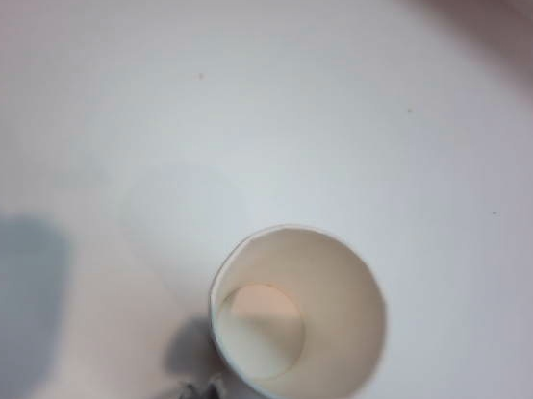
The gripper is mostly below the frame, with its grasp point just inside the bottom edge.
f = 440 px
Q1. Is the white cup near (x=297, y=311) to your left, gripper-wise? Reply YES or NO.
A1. NO

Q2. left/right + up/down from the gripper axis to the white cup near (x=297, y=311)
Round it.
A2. Right by 4cm; down by 11cm.

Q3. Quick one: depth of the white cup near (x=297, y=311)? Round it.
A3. Roughly 27cm.

